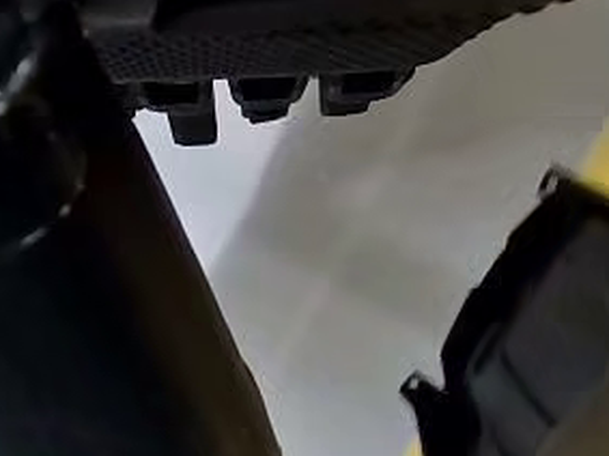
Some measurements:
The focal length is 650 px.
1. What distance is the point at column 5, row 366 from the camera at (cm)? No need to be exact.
5 centimeters.
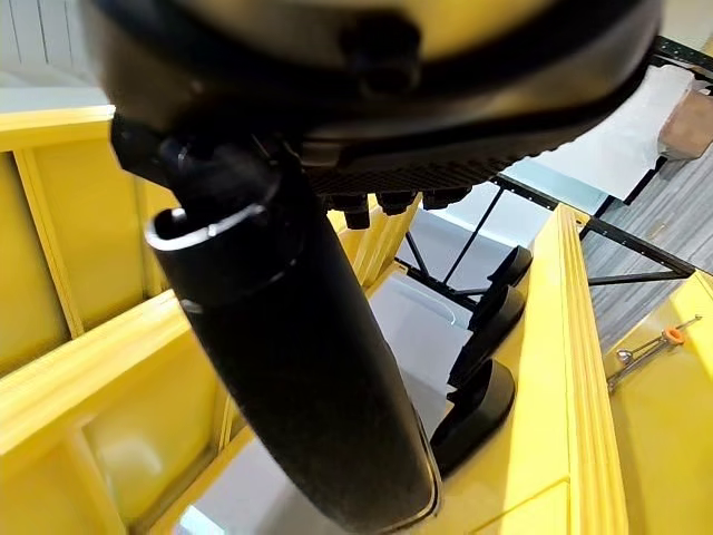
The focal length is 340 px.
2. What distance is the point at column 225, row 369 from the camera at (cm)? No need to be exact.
7 centimeters.
